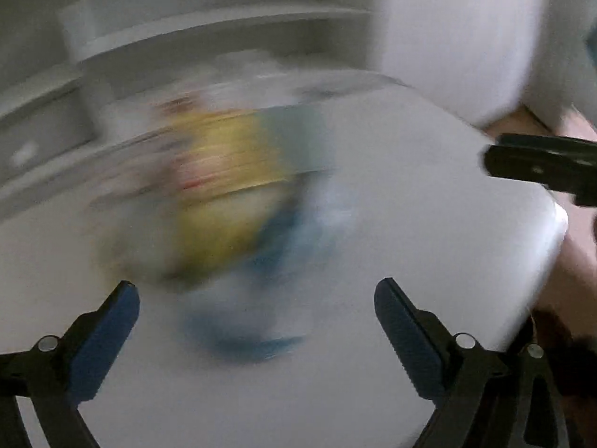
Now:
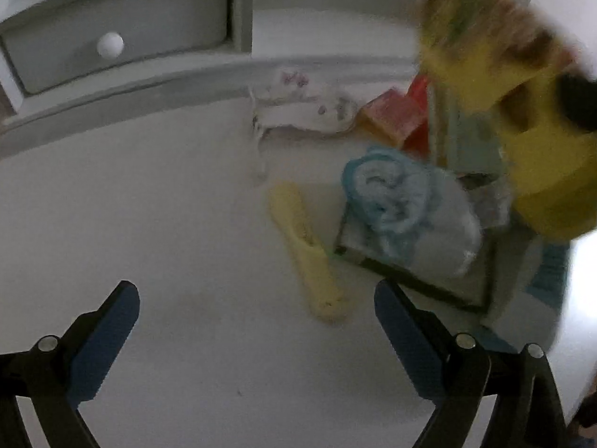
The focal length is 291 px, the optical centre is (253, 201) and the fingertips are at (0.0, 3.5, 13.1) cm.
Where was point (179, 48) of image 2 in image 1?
[64, 149]
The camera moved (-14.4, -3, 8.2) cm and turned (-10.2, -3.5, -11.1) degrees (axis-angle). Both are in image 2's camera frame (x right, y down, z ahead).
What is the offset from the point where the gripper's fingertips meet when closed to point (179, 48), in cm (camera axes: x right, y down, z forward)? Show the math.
Match in image 1: (64, 149)
Lens distortion: too large to triangulate
Depth by eye ≈ 25.3 cm
Right of the camera ≈ -7.4 cm
Down from the camera ≈ -15.0 cm
Offset = (right, down, depth) - fingertips = (-7.4, -15.0, 25.3) - (0.0, 3.5, 13.1) = (-7.4, -18.5, 12.2) cm
If I closed now, would that point be between the fingertips? no
